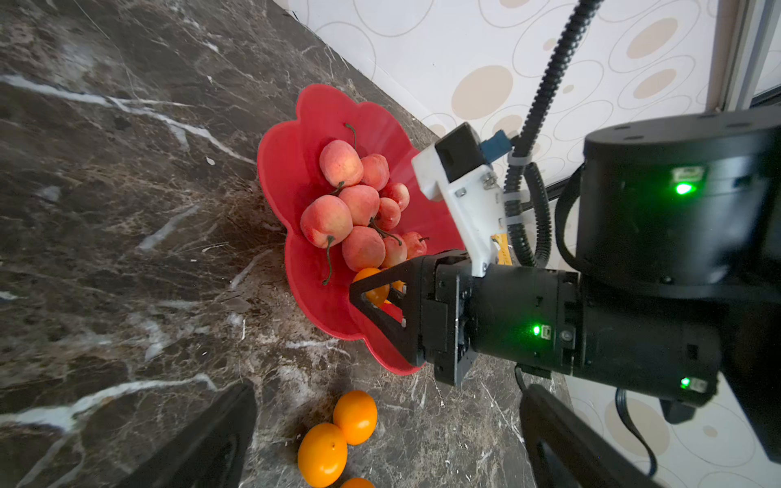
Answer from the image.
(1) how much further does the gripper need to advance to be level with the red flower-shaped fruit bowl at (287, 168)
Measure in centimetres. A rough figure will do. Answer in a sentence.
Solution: The gripper's remaining advance to be level with the red flower-shaped fruit bowl at (287, 168) is 15 centimetres.
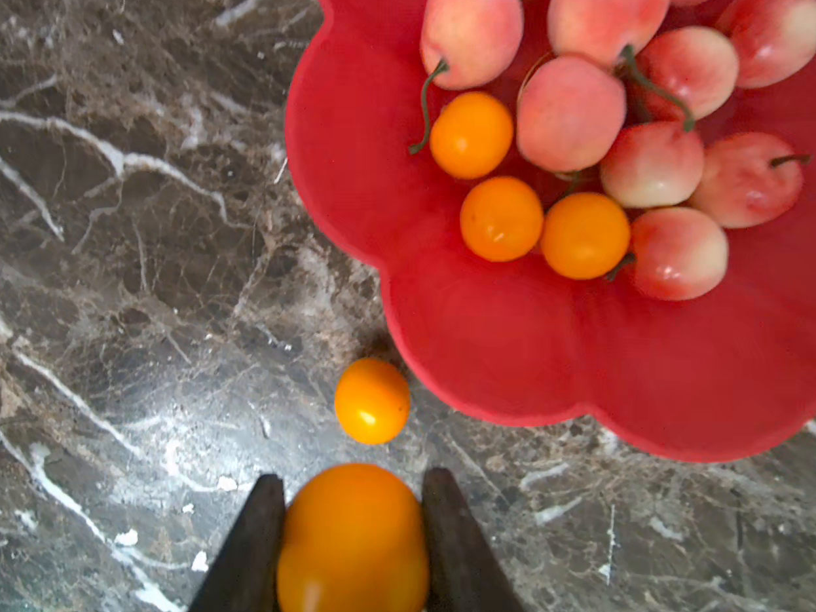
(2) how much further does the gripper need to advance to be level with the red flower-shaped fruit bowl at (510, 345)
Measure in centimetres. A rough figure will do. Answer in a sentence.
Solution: The gripper's remaining advance to be level with the red flower-shaped fruit bowl at (510, 345) is 8 centimetres.
